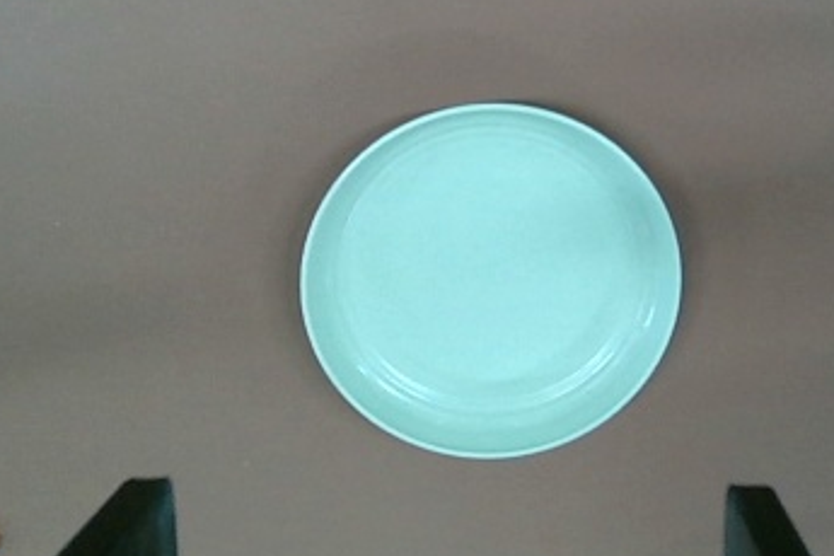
Can you estimate how wide the blue plate near 491,269 actually is?
A: 0.307 m
B: 0.198 m
C: 0.476 m
D: 0.128 m
Answer: B: 0.198 m
